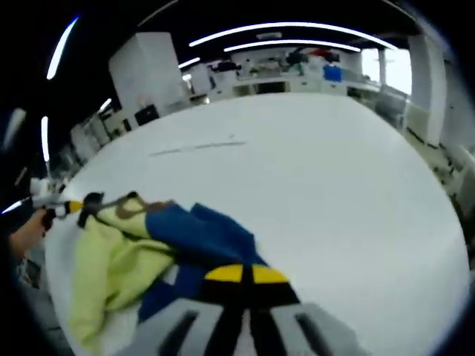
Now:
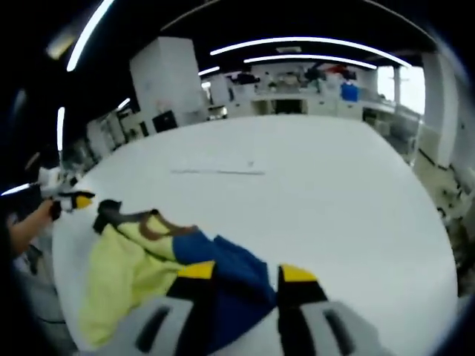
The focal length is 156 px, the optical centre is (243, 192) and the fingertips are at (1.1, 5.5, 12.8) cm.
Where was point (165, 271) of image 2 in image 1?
[138, 248]
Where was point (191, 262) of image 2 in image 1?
[167, 237]
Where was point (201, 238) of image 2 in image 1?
[177, 211]
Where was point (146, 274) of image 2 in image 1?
[121, 255]
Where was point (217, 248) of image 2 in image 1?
[195, 219]
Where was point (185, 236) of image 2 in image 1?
[160, 210]
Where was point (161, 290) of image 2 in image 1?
[137, 271]
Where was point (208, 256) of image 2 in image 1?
[186, 230]
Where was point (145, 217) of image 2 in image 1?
[123, 201]
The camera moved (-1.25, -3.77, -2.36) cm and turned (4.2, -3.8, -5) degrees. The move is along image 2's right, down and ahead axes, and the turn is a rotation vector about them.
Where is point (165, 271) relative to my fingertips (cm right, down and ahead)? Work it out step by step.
Match in image 1: (138, 248)
Lens distortion: too large to triangulate
Depth by eye ≈ 15.7 cm
Right of the camera ≈ -9.7 cm
Down from the camera ≈ 9.7 cm
From the fingertips = (right, down, depth) − fingertips = (-9.7, 9.7, 15.7) − (1.1, 5.5, 12.8) = (-10.8, 4.2, 2.9) cm
Would the fingertips close on that exact spot? no
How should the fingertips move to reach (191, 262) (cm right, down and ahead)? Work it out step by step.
Match in image 1: (167, 237)
Lens distortion: too large to triangulate
Depth by eye ≈ 16.6 cm
Right of the camera ≈ -6.3 cm
Down from the camera ≈ 8.4 cm
From the fingertips = (right, down, depth) − fingertips = (-6.3, 8.4, 16.6) − (1.1, 5.5, 12.8) = (-7.4, 2.9, 3.8) cm
Would the fingertips close on that exact spot? no
